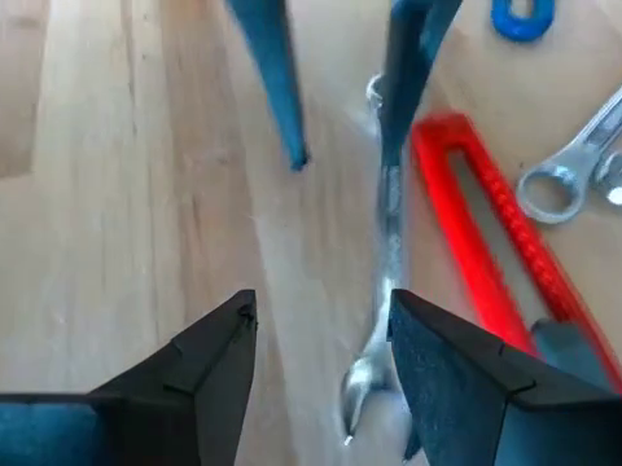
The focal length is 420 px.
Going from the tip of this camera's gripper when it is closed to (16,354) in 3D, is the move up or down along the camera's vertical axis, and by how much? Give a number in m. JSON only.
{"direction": "down", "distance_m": 0.020}

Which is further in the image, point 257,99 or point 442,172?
point 257,99

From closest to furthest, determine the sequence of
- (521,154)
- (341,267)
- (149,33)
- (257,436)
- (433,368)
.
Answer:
(433,368) → (257,436) → (341,267) → (521,154) → (149,33)

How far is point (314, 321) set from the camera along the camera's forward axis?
0.453ft

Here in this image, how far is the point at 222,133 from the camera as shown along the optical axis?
0.17m

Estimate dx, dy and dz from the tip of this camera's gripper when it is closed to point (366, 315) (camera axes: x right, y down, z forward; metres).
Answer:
(0.013, 0.007, 0.029)

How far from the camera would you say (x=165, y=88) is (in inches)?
7.32

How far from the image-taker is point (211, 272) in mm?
146

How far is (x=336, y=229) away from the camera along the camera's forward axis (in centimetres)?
15.3

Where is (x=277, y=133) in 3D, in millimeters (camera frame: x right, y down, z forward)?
(-14, -41, 174)

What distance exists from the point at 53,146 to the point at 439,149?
0.519 ft

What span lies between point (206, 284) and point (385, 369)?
0.07 meters

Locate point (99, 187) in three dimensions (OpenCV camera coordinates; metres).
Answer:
(-0.084, -0.018, 0.162)

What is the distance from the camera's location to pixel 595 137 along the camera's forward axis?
165 millimetres

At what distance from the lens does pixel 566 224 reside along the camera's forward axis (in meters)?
0.15

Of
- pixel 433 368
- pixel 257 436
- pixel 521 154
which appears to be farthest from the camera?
pixel 521 154

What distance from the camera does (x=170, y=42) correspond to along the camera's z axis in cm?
20.0

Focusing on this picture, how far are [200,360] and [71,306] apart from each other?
0.10 m

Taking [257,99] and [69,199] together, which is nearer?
[69,199]

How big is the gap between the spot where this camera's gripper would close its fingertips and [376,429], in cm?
4.3

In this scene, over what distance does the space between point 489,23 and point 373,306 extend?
151 millimetres

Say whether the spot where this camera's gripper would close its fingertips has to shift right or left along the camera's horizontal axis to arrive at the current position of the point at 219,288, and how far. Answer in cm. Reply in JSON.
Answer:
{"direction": "left", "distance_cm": 3.6}

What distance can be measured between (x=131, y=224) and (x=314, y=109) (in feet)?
0.29

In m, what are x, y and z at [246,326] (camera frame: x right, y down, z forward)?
(-0.013, 0.020, 0.086)

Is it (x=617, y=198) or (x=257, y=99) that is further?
(x=257, y=99)

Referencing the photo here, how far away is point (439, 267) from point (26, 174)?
0.545ft

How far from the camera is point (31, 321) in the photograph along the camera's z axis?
0.14 meters
